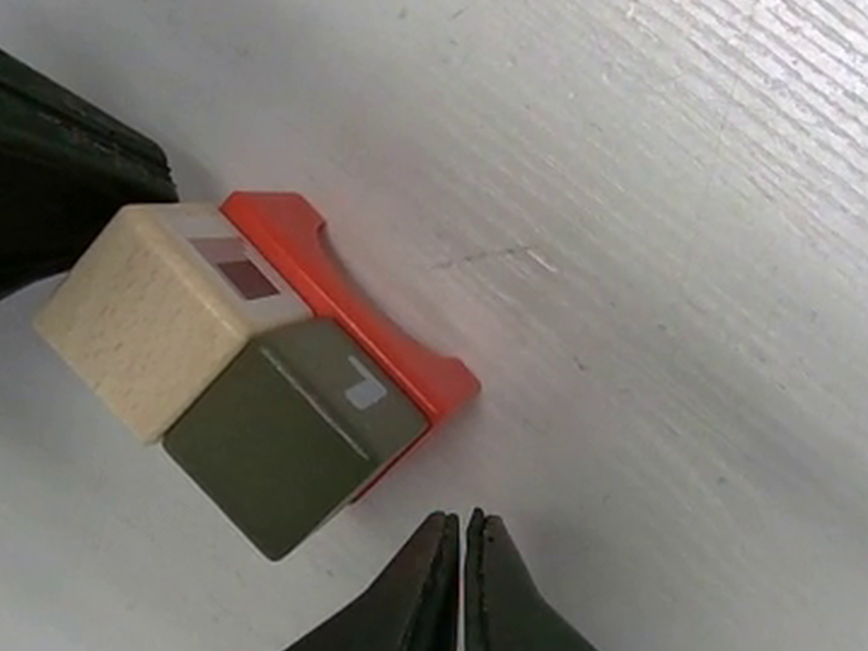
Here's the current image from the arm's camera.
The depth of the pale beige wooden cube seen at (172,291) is six inches.
